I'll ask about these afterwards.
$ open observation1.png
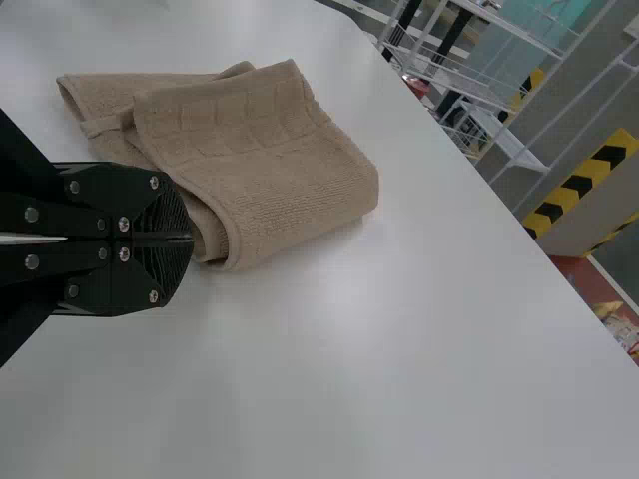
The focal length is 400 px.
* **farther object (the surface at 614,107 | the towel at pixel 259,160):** the surface at 614,107
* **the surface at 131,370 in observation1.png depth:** 19.7 cm
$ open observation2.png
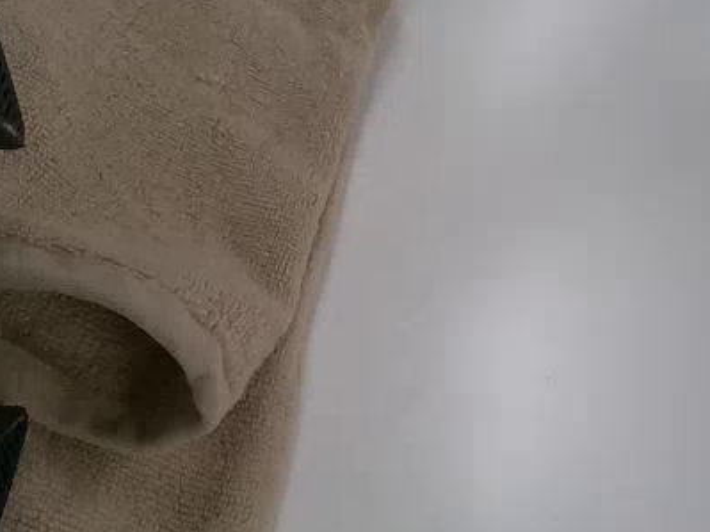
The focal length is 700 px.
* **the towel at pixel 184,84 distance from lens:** 26.9 cm
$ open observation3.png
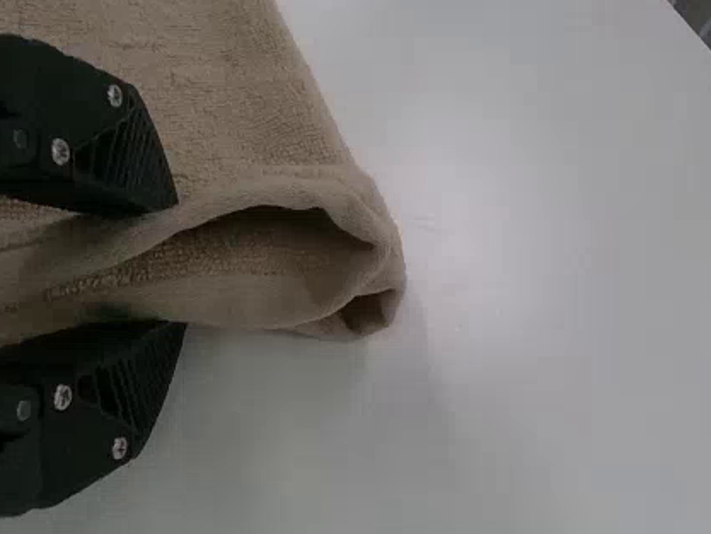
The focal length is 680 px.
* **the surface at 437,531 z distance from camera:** 18.6 cm
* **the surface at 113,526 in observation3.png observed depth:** 16.6 cm
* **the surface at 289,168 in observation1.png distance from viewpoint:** 31.5 cm
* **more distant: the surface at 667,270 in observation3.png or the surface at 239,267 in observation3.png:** the surface at 667,270 in observation3.png
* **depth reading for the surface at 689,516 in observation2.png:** 31.6 cm
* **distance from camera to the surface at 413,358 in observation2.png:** 28.3 cm
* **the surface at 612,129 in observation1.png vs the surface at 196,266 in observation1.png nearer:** the surface at 196,266 in observation1.png
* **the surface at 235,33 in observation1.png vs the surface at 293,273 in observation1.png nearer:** the surface at 293,273 in observation1.png
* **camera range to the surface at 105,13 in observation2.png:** 26.8 cm
